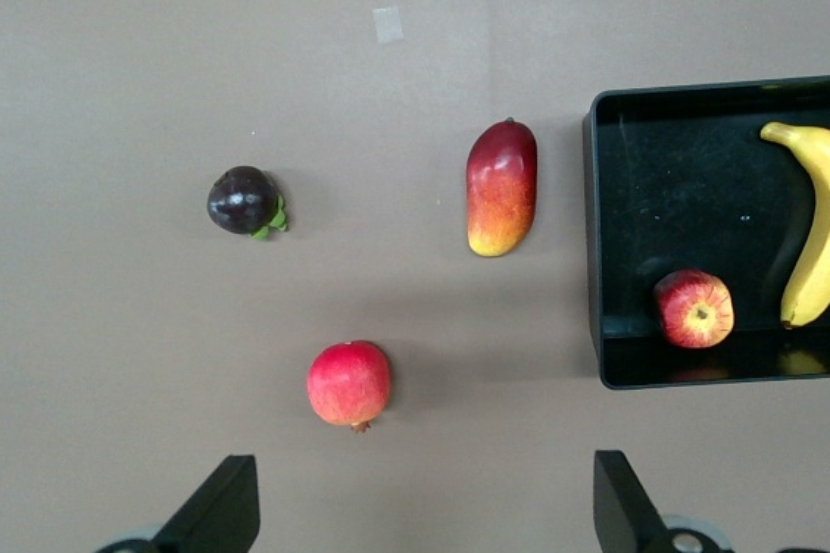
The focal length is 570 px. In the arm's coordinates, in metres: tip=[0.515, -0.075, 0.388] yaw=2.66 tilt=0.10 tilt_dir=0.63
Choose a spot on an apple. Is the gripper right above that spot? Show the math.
Apple: at (693, 302)
Where the gripper would land: (472, 248)
Offset right in the picture: about 0.194 m
Offset up in the picture: about -0.047 m
Picture right, in the arm's axes = (cos(yaw), sin(yaw)) = (cos(2.66), sin(2.66)) = (-0.886, 0.463)
Picture up, in the arm's axes = (-sin(yaw), cos(yaw)) = (-0.463, -0.886)
Move = offset right * picture right + offset up * picture up = 0.194 * (-0.886, 0.463) + (-0.047) * (-0.463, -0.886) = (-0.150, 0.131) m
Goal = tip + move = (0.515, -0.075) + (-0.150, 0.131) = (0.365, 0.056) m
Length of the move = sqrt((-0.150)^2 + 0.131^2) = 0.199 m
Lined up (within 0.02 m)? 0.199 >= 0.02, so no
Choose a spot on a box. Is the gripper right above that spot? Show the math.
Box: at (687, 188)
Where the gripper would land: (472, 248)
Offset right in the picture: about 0.203 m
Offset up in the picture: about 0.048 m
Picture right, in the arm's axes = (cos(yaw), sin(yaw)) = (cos(2.66), sin(2.66)) = (-0.886, 0.463)
Picture up, in the arm's axes = (-sin(yaw), cos(yaw)) = (-0.463, -0.886)
Move = offset right * picture right + offset up * picture up = 0.203 * (-0.886, 0.463) + 0.048 * (-0.463, -0.886) = (-0.202, 0.051) m
Goal = tip + move = (0.515, -0.075) + (-0.202, 0.051) = (0.313, -0.024) m
Length of the move = sqrt((-0.202)^2 + 0.051^2) = 0.208 m
Lined up (within 0.02 m)? 0.208 >= 0.02, so no
